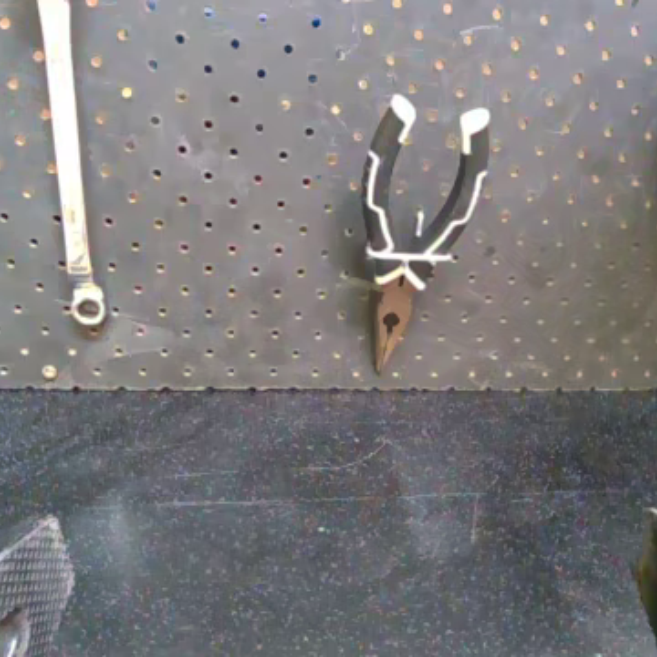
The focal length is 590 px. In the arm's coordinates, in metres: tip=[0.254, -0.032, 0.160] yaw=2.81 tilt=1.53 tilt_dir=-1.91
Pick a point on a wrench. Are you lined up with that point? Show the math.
Wrench: pixel (66, 148)
Spot straight below the gripper: below the image
Offset right in the image ~ -0.150 m
Offset up in the image ~ 0.222 m
Image right, in the arm's axes = (cos(yaw), sin(yaw)) = (cos(2.81), sin(2.81)) = (-0.946, 0.326)
Image up, in the arm's axes = (-sin(yaw), cos(yaw)) = (-0.326, -0.946)
Move = offset right * image right + offset up * image up = -0.150 * (-0.946, 0.326) + 0.222 * (-0.326, -0.946) = (0.070, -0.259) m
New position = tip + move = (0.254, -0.032) + (0.070, -0.259) = (0.324, -0.291) m
Distance to move = sqrt(0.070**2 + (-0.259)**2) = 0.268 m
Lined up (within 0.02 m)? 0.268 >= 0.02, so no
